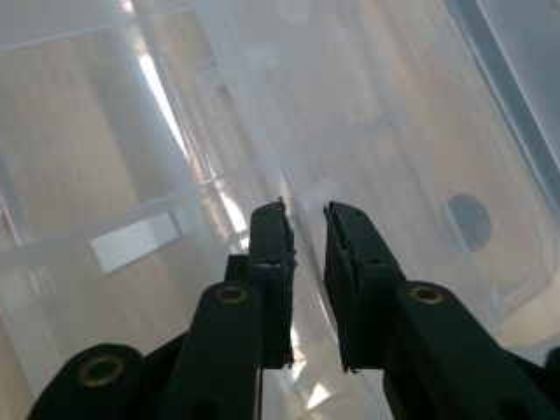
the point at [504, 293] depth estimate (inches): 12.6
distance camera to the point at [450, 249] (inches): 12.2
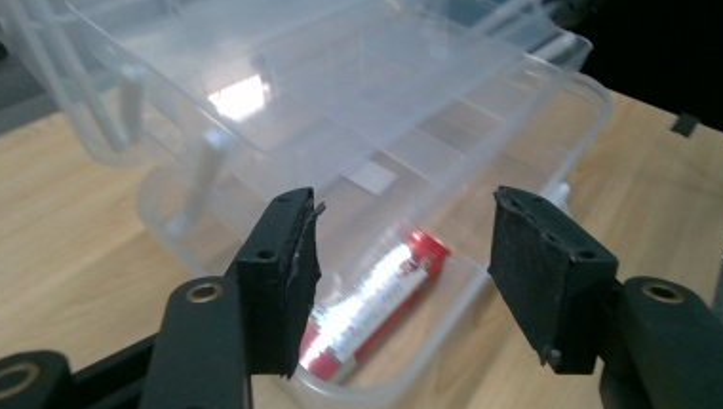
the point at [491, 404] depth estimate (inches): 10.3
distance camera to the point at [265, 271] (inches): 2.8
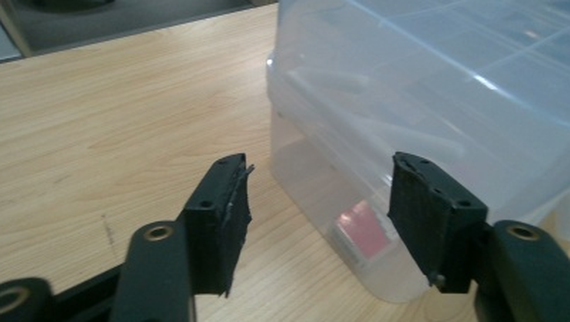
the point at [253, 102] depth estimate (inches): 13.9
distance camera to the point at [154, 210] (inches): 10.1
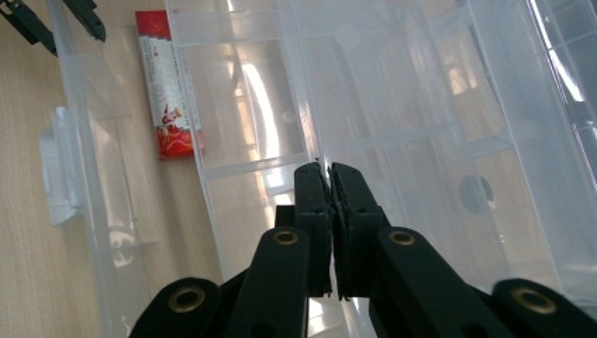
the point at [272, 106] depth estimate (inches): 12.3
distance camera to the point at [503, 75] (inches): 14.0
